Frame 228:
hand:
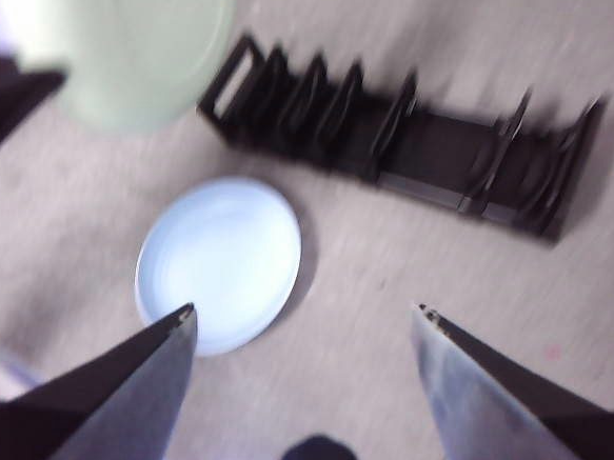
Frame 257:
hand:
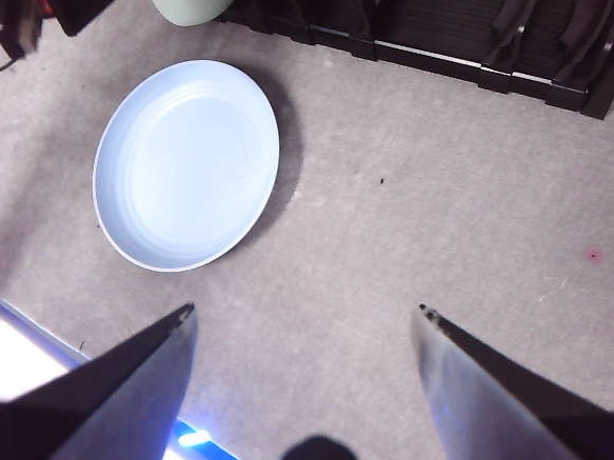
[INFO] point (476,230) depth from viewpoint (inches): 14.0
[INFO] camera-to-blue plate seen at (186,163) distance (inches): 18.2
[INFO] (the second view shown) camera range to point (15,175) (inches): 21.5
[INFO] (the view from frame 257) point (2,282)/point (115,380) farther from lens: point (2,282)
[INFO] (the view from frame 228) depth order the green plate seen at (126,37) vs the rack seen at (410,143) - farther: rack
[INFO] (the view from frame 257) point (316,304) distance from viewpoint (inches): 15.5
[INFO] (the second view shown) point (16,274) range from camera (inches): 20.4
